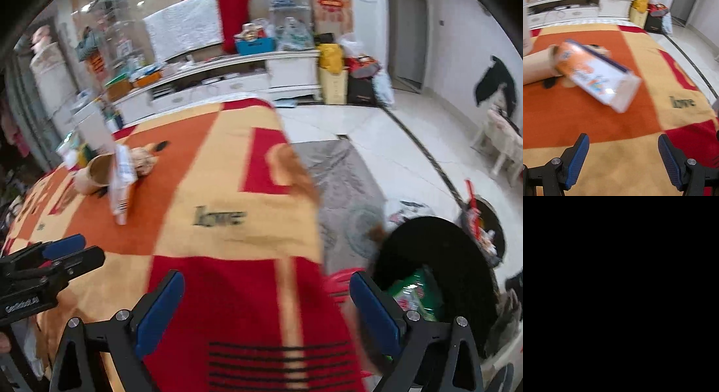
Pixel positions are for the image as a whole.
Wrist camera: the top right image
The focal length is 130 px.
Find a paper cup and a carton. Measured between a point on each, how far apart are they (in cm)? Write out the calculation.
Paper cup: pixel (531, 68), depth ≈ 14.1 cm
Carton: pixel (602, 79), depth ≈ 16.5 cm
Offset across the image ≈ 10.2 cm
Depth offset = 16.5 - 14.1 = 2.4 cm
Distance = sqrt(offset across the image^2 + depth offset^2) = sqrt(10.2^2 + 2.4^2) = 10.5 cm
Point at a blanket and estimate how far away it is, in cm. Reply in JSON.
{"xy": [575, 119], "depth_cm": 16.4}
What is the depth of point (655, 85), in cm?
23.1
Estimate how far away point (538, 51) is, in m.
0.238
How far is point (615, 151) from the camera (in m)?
0.150
